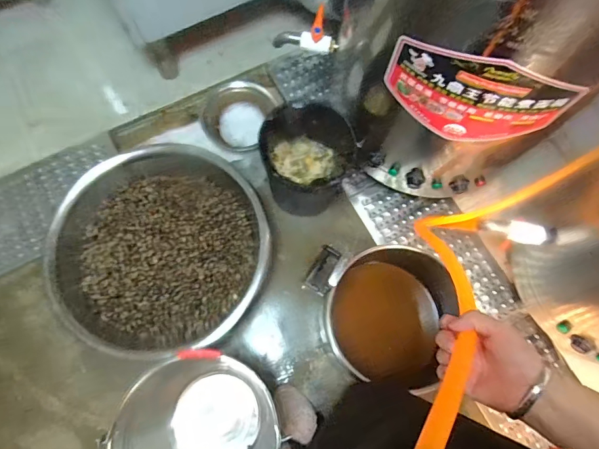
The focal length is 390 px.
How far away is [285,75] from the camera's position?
1.355m

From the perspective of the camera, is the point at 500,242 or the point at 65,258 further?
the point at 500,242

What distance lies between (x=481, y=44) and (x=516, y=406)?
2.087ft

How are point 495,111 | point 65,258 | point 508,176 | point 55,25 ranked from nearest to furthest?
point 495,111 → point 65,258 → point 508,176 → point 55,25

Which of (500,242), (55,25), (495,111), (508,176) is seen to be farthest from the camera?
(55,25)

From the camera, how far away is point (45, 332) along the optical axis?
1.098 m

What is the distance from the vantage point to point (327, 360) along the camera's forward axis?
1.127m

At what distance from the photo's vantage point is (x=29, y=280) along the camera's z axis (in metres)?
1.175

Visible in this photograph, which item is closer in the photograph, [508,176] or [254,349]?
[254,349]

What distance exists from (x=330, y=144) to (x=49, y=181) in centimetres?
93.7

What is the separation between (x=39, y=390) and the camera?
3.508 ft

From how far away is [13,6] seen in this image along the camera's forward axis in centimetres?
143.6

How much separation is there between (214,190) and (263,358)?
50.3 cm

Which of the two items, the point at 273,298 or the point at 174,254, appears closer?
the point at 174,254

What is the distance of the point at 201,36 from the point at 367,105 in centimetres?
64.3

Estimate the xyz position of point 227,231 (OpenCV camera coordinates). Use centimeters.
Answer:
(-20.2, 1.9, 110.6)

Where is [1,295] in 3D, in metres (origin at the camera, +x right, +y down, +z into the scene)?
(-0.866, 0.206, 1.148)

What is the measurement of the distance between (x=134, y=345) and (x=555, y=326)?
1132 mm

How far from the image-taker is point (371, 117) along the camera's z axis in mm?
1062

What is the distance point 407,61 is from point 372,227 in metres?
0.594

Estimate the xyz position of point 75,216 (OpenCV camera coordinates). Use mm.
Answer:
(-608, -21, 1072)

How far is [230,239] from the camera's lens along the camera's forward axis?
1102 mm

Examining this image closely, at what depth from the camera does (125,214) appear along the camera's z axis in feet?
3.624
